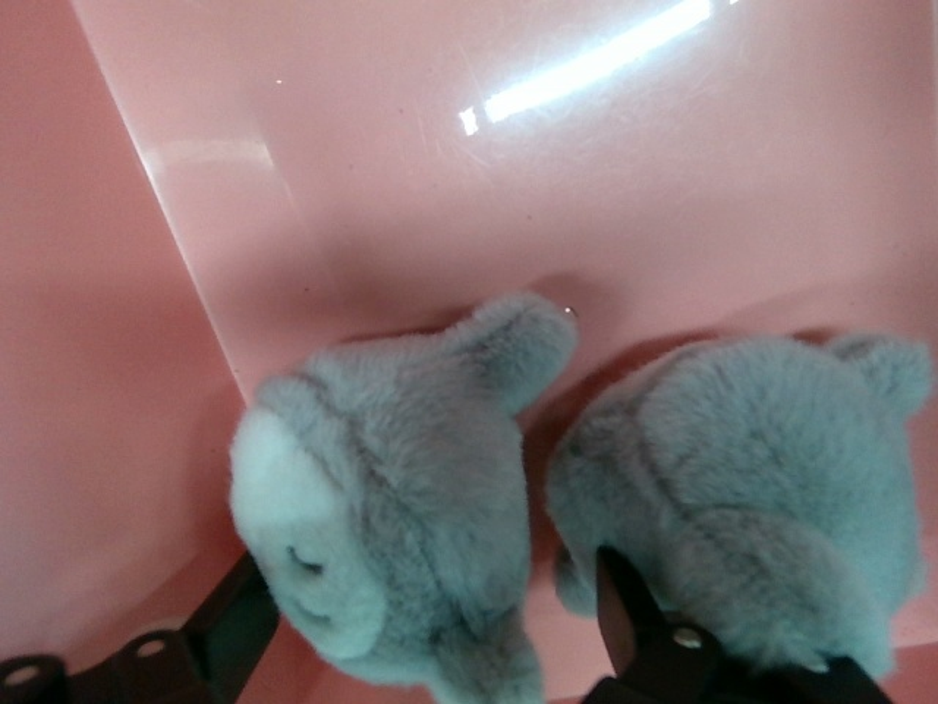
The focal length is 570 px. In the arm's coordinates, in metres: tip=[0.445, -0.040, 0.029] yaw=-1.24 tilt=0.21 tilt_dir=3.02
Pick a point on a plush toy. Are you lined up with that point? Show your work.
Plush toy: at (740, 465)
Spot straight below the gripper: (434, 560)
Error right in the picture ≈ 0.072 m
Error up in the picture ≈ 0.045 m
Picture right, in the arm's axes = (cos(yaw), sin(yaw)) = (cos(-1.24), sin(-1.24)) = (0.325, -0.946)
Picture up, in the arm's axes = (-sin(yaw), cos(yaw)) = (0.946, 0.325)
Move = error right * picture right + error up * picture up = 0.072 * (0.325, -0.946) + 0.045 * (0.946, 0.325) = (0.066, -0.053) m
New position = tip + move = (0.445, -0.040) + (0.066, -0.053) = (0.511, -0.093) m
Length of the move = sqrt(0.066^2 + (-0.053)^2) = 0.085 m
Lined up (within 0.02 m)? 0.085 >= 0.02, so no
